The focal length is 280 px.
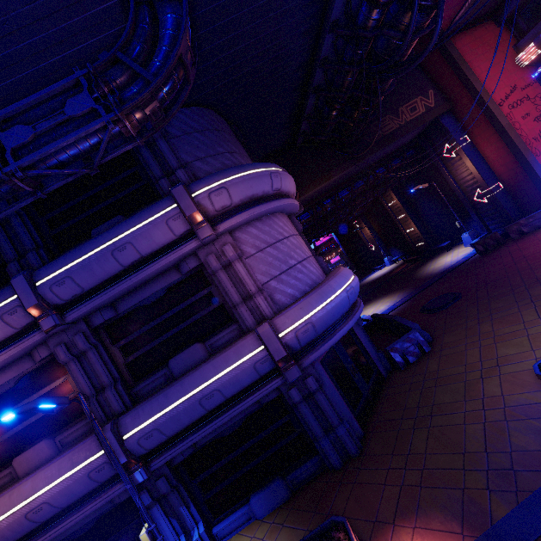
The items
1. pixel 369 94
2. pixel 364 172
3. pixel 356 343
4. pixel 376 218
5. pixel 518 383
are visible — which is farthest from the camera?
pixel 376 218

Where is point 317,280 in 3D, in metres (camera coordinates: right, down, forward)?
(1.69, 0.37, 9.84)

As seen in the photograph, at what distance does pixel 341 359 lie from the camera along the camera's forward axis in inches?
387

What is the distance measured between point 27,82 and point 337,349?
11499 millimetres

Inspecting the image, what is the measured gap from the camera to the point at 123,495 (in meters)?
7.84

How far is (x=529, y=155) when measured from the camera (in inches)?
637

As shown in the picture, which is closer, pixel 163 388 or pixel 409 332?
pixel 163 388

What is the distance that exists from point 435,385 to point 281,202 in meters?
7.83

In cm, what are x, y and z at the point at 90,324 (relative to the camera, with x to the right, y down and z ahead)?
(-540, 163, 826)

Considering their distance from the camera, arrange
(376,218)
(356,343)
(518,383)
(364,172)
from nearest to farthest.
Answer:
(518,383) < (356,343) < (364,172) < (376,218)

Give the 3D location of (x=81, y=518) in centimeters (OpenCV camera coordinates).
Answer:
(-494, 646, 718)

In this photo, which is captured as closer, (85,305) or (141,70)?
(141,70)

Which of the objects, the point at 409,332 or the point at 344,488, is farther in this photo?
the point at 409,332

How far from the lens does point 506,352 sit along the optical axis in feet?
27.6

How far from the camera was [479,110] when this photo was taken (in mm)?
17147

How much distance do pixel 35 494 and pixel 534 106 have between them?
28.6 m

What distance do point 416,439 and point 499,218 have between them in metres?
18.6

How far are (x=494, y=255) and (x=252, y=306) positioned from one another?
16230mm

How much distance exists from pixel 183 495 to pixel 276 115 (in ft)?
51.7

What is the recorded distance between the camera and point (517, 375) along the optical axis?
7.36 metres

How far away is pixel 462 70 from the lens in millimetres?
16594

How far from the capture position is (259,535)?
7.45 m

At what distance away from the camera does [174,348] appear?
866 centimetres
